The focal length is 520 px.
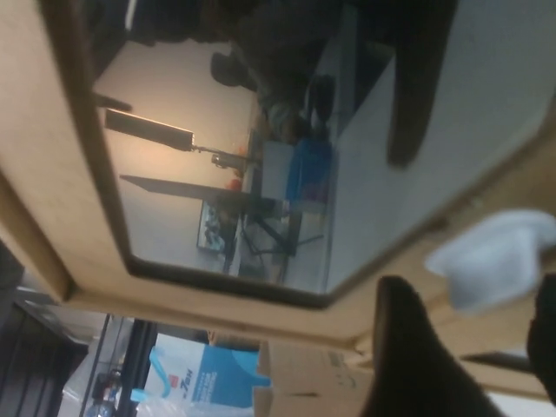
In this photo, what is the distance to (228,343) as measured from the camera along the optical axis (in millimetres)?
1360

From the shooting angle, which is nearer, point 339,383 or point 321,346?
point 321,346

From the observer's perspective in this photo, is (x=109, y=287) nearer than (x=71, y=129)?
No

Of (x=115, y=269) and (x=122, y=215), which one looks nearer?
(x=122, y=215)

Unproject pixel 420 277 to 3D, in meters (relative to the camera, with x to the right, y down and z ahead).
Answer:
(0.042, 0.018, 0.149)

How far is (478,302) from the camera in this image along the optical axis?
12.2 cm

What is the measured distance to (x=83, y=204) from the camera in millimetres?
137

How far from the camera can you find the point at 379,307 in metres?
0.111

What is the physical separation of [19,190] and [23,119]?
0.132ft

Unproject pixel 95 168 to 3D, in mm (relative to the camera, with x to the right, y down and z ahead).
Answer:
(-39, -10, 117)

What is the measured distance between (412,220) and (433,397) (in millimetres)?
60

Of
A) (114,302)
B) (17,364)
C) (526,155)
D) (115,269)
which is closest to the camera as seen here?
(526,155)

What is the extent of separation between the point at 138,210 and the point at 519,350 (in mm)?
184

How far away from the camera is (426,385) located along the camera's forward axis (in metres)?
0.074

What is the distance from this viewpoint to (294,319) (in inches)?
8.94

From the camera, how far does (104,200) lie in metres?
0.134

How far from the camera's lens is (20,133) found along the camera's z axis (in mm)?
106

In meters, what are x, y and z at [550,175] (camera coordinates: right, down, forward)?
(0.049, -0.007, 0.093)

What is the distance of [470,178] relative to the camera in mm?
104

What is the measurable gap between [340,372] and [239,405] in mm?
720

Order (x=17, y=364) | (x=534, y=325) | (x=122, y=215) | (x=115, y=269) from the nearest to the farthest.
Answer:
1. (x=534, y=325)
2. (x=122, y=215)
3. (x=115, y=269)
4. (x=17, y=364)

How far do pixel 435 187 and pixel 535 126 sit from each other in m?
0.029

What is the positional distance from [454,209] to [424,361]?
43 millimetres
